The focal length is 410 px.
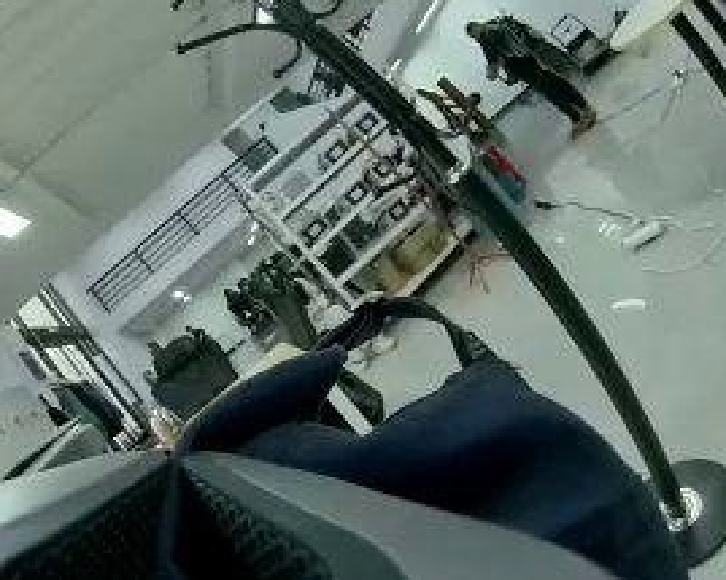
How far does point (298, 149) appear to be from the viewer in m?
3.65

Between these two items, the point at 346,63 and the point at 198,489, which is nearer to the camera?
the point at 198,489

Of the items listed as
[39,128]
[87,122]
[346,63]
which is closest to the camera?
[346,63]

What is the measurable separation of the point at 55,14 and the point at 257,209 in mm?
2388

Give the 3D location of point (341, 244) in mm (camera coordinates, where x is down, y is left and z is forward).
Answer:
(-416, 186, 3822)

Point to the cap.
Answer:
(492, 454)

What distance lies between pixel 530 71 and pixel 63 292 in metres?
5.45

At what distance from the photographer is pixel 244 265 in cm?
417.7

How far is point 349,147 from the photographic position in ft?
12.36

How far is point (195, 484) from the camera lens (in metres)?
0.09

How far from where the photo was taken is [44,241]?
3.06m

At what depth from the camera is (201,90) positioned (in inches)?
133.82

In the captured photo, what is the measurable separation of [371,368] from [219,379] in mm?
1358

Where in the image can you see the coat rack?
(457,182)

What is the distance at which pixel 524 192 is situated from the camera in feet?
13.24

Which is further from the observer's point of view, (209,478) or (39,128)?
(39,128)

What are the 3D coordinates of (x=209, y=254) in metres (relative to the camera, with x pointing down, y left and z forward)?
(-0.366, 1.573, 4.068)

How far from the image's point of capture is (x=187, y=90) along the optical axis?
3.20 meters

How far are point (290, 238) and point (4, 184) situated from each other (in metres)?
2.43
